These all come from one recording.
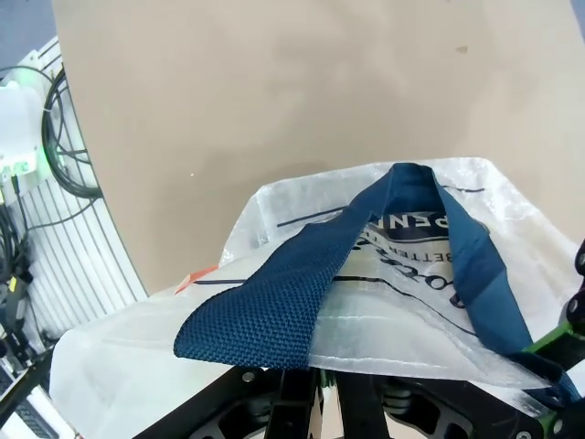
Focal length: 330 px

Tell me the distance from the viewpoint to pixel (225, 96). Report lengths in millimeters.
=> 305 mm
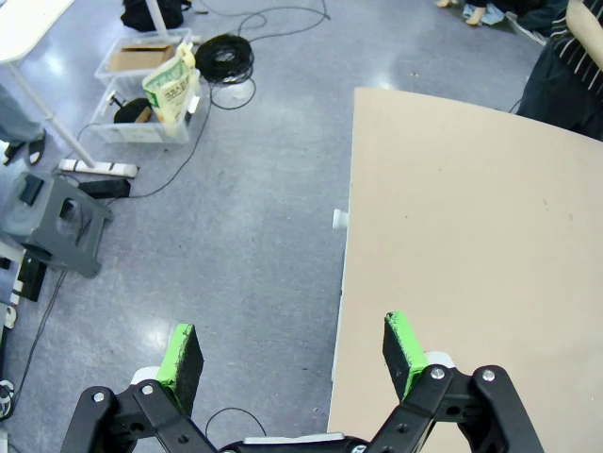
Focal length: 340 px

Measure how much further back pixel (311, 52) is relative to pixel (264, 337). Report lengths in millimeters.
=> 528 mm
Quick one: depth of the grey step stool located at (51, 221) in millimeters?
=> 1102 mm
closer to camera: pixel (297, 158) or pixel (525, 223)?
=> pixel (525, 223)
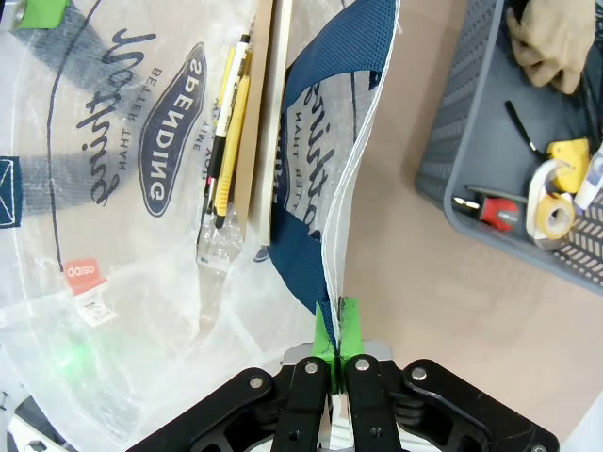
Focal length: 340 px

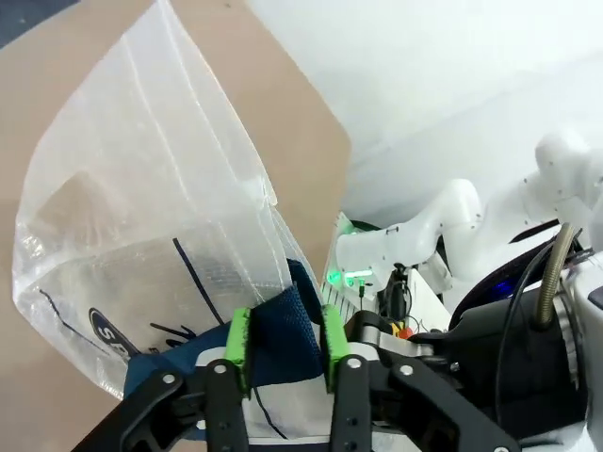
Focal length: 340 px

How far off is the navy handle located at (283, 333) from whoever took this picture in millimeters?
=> 139 mm
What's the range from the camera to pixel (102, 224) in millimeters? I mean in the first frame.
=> 529 mm
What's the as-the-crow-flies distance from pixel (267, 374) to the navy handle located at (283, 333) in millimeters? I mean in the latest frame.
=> 28 mm
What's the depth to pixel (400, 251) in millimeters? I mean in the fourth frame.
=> 821 mm
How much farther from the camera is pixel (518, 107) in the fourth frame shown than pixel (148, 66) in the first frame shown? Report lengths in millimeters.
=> 847 mm
